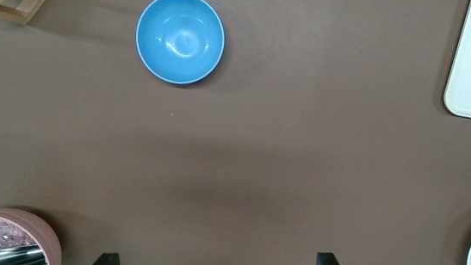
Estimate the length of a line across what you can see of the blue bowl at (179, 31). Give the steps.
Real span: about 13.2 cm
Edge pixels: (140, 18), (219, 57)
Span in pixels = sqrt((219 - 140)^2 + (57 - 18)^2) = 88 px
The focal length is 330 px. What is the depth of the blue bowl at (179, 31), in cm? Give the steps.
Depth = focal length * real span / span in pixels = 330 * 13.2 / 88 = 49.5 cm
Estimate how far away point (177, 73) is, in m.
0.539
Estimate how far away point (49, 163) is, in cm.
59.6
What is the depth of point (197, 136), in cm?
58.3
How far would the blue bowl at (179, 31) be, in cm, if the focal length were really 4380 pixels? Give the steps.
Depth = focal length * real span / span in pixels = 4380 * 13.2 / 88 = 657.0 cm
